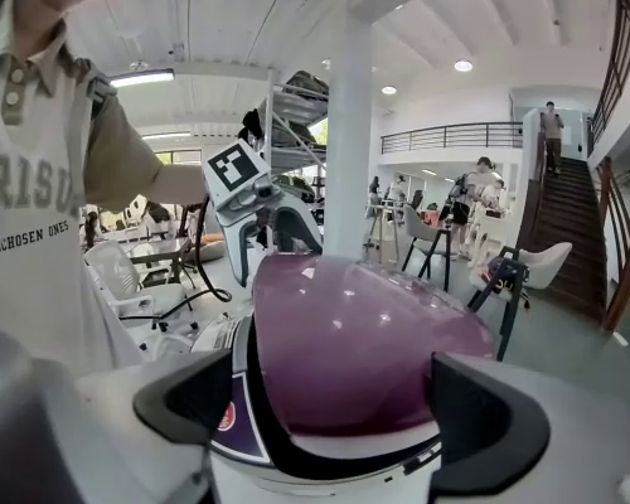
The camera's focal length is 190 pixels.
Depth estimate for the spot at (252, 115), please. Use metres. It's about 1.31 m away.
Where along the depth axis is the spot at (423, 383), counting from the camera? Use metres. About 0.07 m from the camera.
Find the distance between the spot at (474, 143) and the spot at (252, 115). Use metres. Around 6.33 m, point to point.
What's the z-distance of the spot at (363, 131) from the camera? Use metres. Roughly 1.21 m from the viewpoint.
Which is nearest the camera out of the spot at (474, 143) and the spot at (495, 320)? The spot at (495, 320) is the nearer one.
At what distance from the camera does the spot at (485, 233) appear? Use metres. Looks like 2.02 m.
